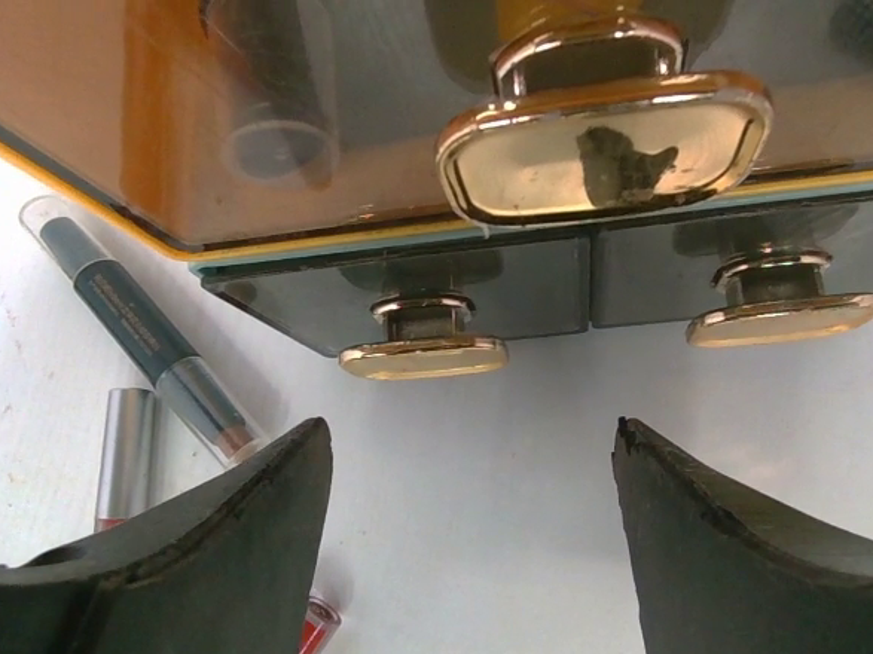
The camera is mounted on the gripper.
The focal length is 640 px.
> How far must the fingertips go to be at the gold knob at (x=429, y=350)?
23 mm
